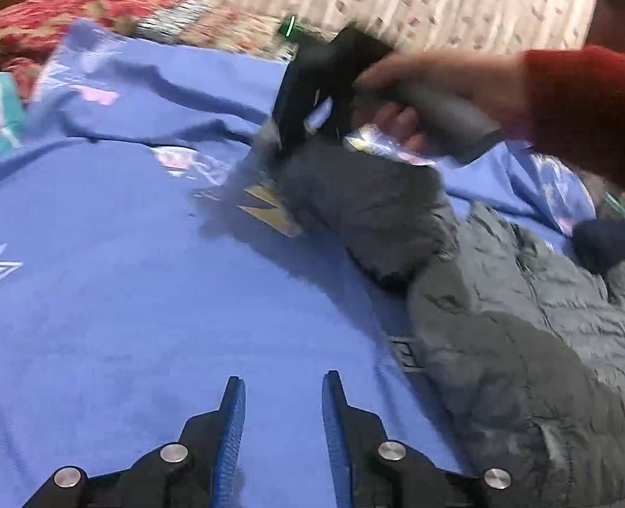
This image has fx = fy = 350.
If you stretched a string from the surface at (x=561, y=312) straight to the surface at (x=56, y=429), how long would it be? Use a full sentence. The actual distance between the surface at (x=561, y=312) and the surface at (x=56, y=429) is close to 53.5 centimeters.
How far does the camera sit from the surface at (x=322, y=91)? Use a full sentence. The camera is separated from the surface at (x=322, y=91) by 25.8 centimeters.
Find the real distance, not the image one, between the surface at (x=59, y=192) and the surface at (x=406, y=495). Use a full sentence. The straight-line distance between the surface at (x=59, y=192) and the surface at (x=406, y=495) is 43.7 centimeters.
